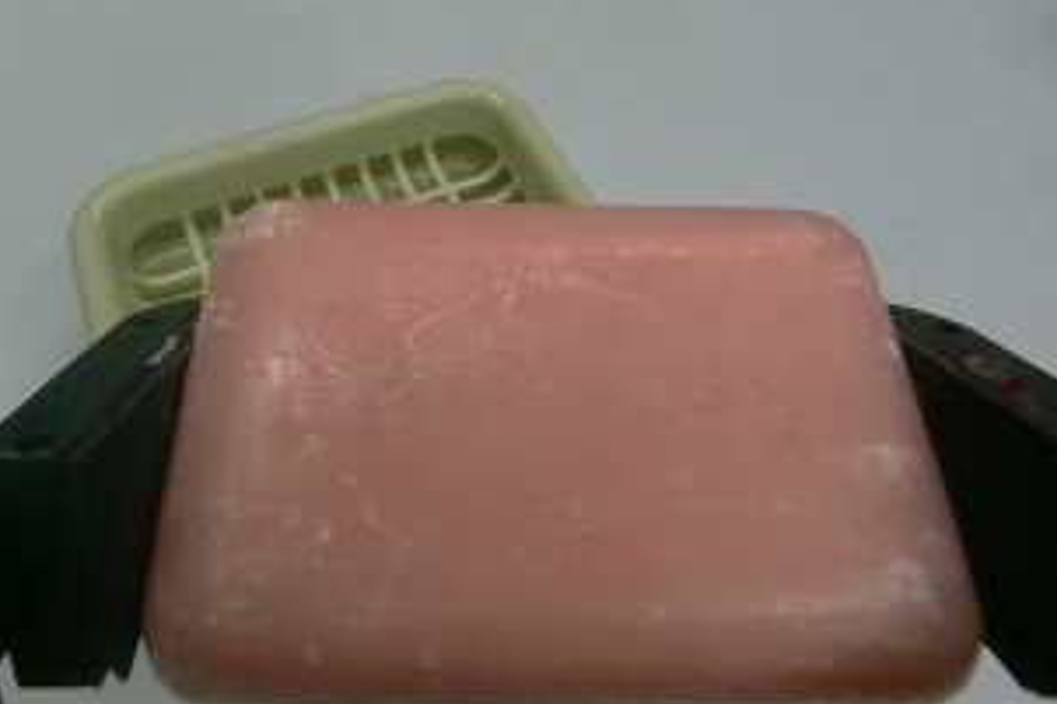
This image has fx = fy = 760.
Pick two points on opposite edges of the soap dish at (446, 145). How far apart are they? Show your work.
Physical span ≈ 12.0 cm
Opposite edges: (73, 261), (546, 134)
Span in the image = √((546 - 73)² + (261 - 134)²) = 490 px
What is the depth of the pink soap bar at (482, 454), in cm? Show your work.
Physical span ≈ 7.0 cm
Opposite edges: (178, 452), (934, 459)
Span in the image = √((934 - 178)² + (459 - 452)²) = 756 px
Distance = focal length × physical span / span in the image = 760 × 7.0 / 756 = 7.0 cm
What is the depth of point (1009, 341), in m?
0.207
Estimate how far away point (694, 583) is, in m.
0.062
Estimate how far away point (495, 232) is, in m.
0.080
